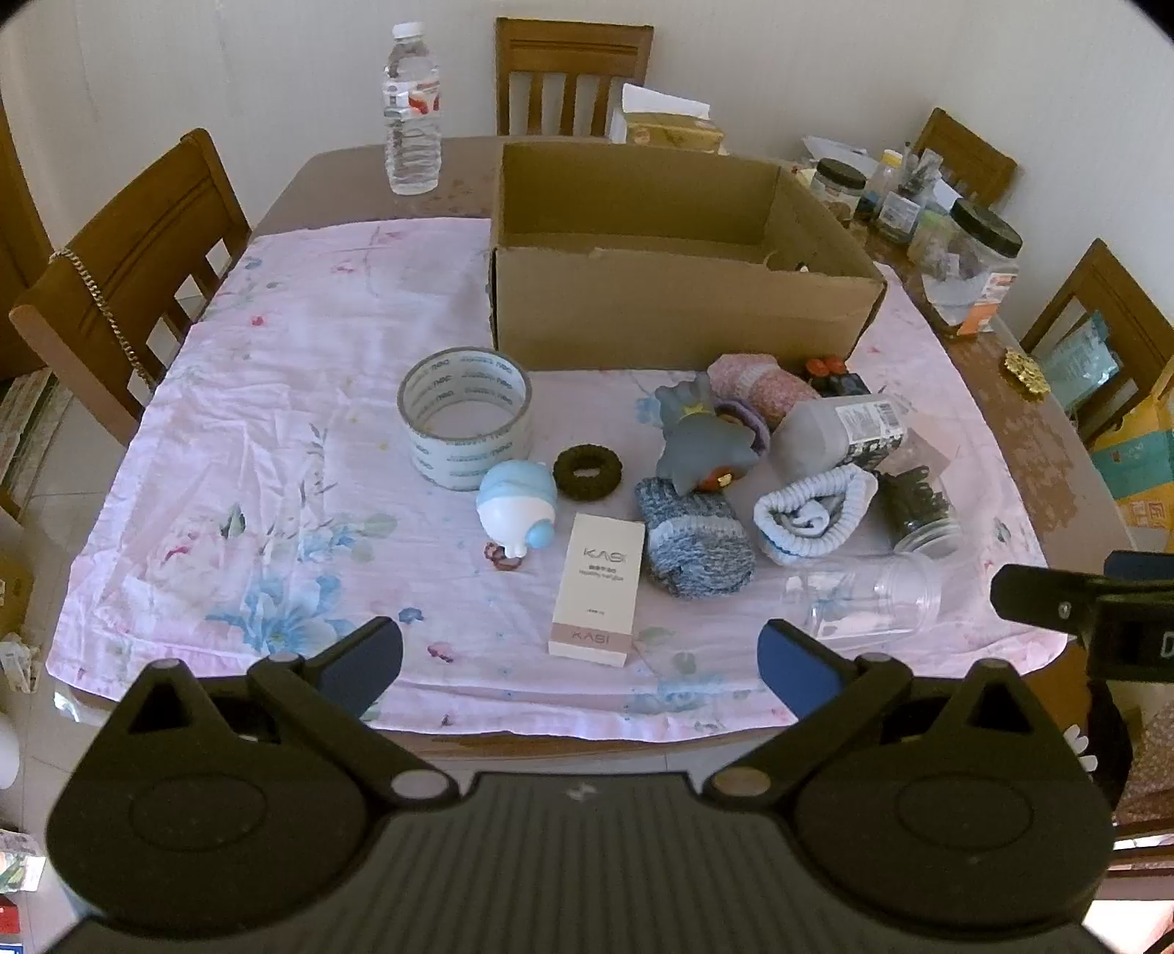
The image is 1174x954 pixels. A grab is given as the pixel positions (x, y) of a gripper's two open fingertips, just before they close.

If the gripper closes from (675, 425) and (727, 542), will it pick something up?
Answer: No

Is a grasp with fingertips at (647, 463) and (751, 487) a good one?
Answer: Yes

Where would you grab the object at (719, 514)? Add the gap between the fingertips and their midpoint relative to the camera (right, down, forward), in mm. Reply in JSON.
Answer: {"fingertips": [[628, 473], [767, 487]], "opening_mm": 85, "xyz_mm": [70, -8, 313]}

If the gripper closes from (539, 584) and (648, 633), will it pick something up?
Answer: Yes

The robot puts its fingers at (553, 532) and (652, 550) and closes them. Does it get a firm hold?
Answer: No

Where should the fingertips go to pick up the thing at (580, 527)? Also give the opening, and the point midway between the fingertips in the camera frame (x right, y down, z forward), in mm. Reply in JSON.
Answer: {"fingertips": [[542, 582], [650, 602]], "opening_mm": 61, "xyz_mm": [9, 54, 295]}

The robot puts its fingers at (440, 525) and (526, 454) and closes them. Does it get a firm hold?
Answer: No

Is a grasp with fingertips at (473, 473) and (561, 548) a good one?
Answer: No

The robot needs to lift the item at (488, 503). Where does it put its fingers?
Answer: [[464, 531], [570, 502]]

